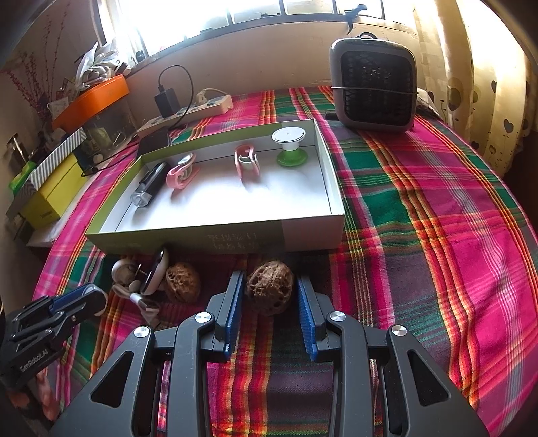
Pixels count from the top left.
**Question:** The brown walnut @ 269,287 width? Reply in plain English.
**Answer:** The real width of the brown walnut @ 269,287 is roughly 1.1 inches.

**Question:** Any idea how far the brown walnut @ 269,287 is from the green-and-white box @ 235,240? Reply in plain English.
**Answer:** From the brown walnut @ 269,287 to the green-and-white box @ 235,240 it is 1.8 inches.

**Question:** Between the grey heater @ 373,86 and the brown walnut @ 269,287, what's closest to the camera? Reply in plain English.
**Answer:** Comparing how far the grey heater @ 373,86 and the brown walnut @ 269,287 are from the camera, the nearer is the brown walnut.

